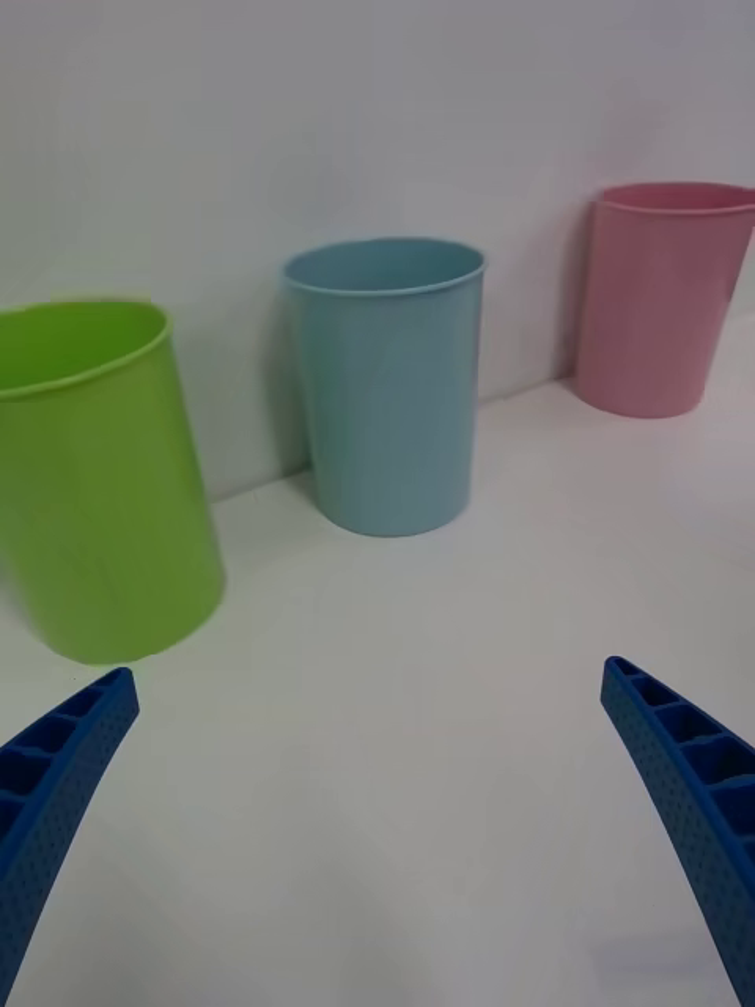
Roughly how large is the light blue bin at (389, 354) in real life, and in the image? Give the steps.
Real size ≈ 26.7 cm
Edges: (384, 239), (384, 535)
Apparent size = 535 − 239 = 296 px
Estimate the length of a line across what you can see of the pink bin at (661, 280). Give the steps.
Real size ≈ 26.5 cm
Edges: (651, 415), (678, 182)
Apparent size = √((678 − 651)² + (415 − 182)²) = 235 px
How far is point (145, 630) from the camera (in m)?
0.455
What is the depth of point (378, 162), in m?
0.545
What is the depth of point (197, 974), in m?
0.303
